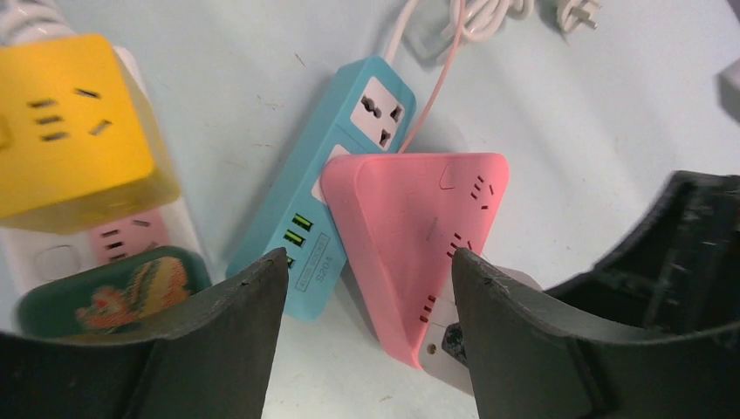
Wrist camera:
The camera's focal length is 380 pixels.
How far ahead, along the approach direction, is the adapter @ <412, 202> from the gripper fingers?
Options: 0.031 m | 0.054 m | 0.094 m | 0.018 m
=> 0.054 m
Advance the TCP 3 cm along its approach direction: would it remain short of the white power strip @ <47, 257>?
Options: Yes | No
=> No
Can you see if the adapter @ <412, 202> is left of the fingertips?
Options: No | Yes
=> No
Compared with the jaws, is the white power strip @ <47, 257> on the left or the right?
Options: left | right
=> left
